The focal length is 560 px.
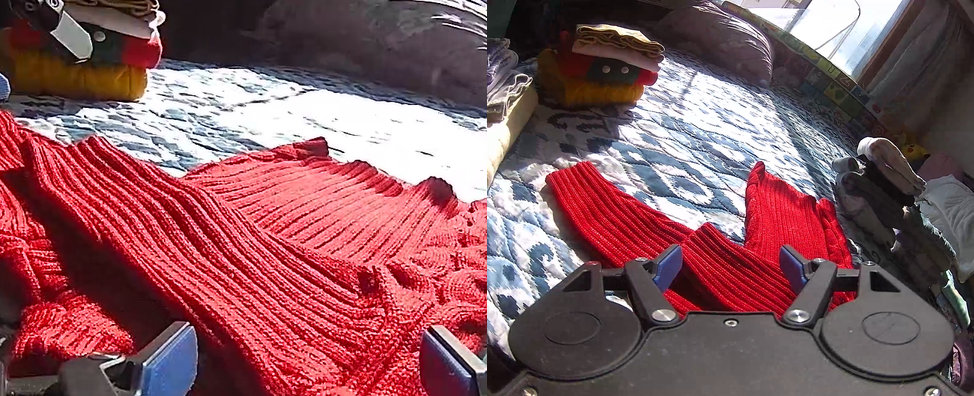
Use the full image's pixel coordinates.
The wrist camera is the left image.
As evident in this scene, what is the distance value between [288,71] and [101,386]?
49.23 inches

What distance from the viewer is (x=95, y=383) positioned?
0.278 feet

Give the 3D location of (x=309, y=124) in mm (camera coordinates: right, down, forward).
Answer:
(82, -93, 697)

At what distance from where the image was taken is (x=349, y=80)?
51.01 inches

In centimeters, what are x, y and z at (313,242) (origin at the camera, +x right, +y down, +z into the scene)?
(3.9, 2.5, 31.7)

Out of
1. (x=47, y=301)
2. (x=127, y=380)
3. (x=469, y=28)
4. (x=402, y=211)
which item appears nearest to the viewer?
(x=127, y=380)

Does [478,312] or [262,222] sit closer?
[478,312]

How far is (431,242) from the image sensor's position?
0.33 meters

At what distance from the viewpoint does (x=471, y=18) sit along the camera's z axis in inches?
52.41

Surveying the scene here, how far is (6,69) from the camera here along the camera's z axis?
2.040ft

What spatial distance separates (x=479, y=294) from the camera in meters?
0.27

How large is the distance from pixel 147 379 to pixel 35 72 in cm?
59.0

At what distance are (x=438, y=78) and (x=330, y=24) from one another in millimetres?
317

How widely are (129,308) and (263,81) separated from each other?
88.2cm

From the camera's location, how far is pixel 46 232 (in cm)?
27.0

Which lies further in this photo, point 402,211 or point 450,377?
point 402,211

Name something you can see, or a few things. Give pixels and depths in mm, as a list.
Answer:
- mauve pillow (406, 32): 1303 mm
- sweater (255, 249): 264 mm

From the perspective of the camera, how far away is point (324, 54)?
1437 mm
